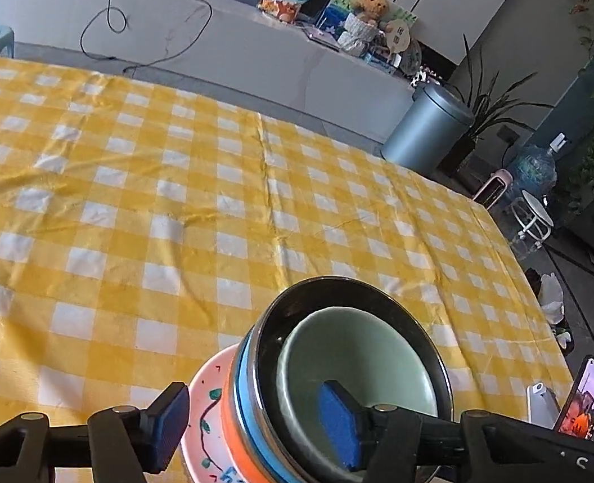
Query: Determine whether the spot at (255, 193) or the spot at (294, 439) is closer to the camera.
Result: The spot at (294, 439).
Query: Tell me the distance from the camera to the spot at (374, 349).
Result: Roughly 23.1 cm from the viewpoint.
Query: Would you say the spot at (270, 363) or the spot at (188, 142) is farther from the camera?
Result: That's the spot at (188, 142).
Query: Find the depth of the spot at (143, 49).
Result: The camera is 136.6 cm from the spot at (143, 49).
